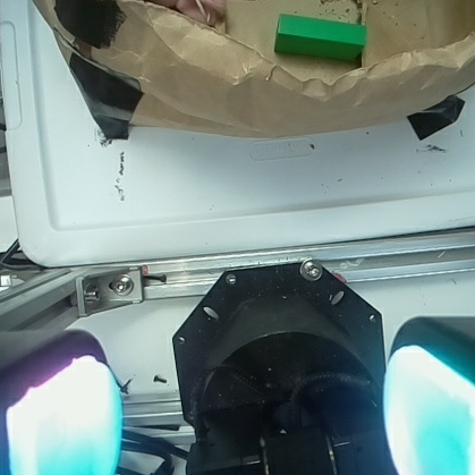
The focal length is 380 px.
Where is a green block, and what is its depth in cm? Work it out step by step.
Pixel: (331, 40)
Edge pixels: (277, 33), (365, 43)
Size in pixels = sqrt((365 - 277)^2 + (43 - 33)^2) = 89 px
Actual size: about 6.3 cm
Depth = focal length * actual size / size in pixels = 380 * 6.3 / 89 = 26.9 cm
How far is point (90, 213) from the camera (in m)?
0.28
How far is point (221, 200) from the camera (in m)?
0.28
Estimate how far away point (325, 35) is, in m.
0.26
